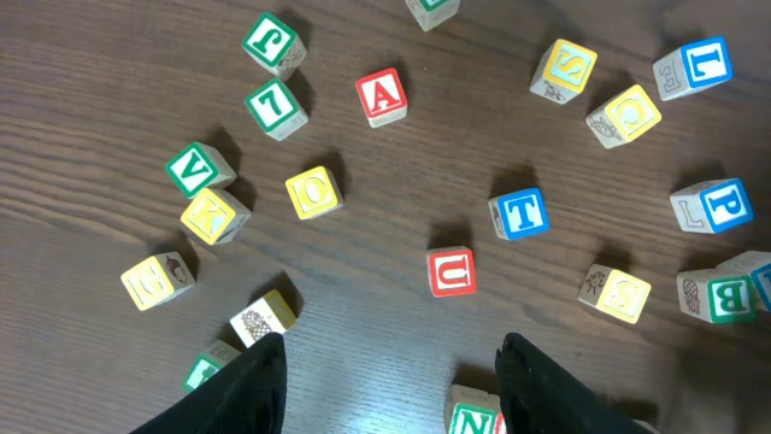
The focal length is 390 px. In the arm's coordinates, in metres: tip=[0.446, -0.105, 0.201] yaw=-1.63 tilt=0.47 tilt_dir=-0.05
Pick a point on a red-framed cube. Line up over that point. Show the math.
Red-framed cube: pixel (378, 88)
Going straight down, the gripper lands at: (388, 265)
Offset right in the image: about -0.007 m
Offset up in the image: about 0.126 m
Image right, in the arm's axes = (cos(yaw), sin(yaw)) = (cos(-1.63), sin(-1.63)) = (-0.059, -0.998)
Image up, in the arm's axes = (-sin(yaw), cos(yaw)) = (0.998, -0.059)
Move = offset right * image right + offset up * image up = -0.007 * (-0.059, -0.998) + 0.126 * (0.998, -0.059) = (0.126, 0.000) m
Goal = tip + move = (0.446, -0.105) + (0.126, 0.000) = (0.572, -0.105) m
Distance to move = sqrt(0.126^2 + 0.000^2) = 0.126 m
Lined up before the move (within 0.02 m)? 0.126 >= 0.02, so no
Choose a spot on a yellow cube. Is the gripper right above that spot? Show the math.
Yellow cube: pixel (311, 187)
Going straight down, the gripper lands at: (388, 265)
Offset right in the image: about -0.053 m
Offset up in the image: about 0.057 m
Image right, in the arm's axes = (cos(yaw), sin(yaw)) = (cos(-1.63), sin(-1.63)) = (-0.059, -0.998)
Image up, in the arm's axes = (-sin(yaw), cos(yaw)) = (0.998, -0.059)
Move = offset right * image right + offset up * image up = -0.053 * (-0.059, -0.998) + 0.057 * (0.998, -0.059) = (0.060, 0.050) m
Goal = tip + move = (0.446, -0.105) + (0.060, 0.050) = (0.506, -0.055) m
Distance to move = sqrt(0.060^2 + 0.050^2) = 0.078 m
Lined up (within 0.02 m)? 0.078 >= 0.02, so no
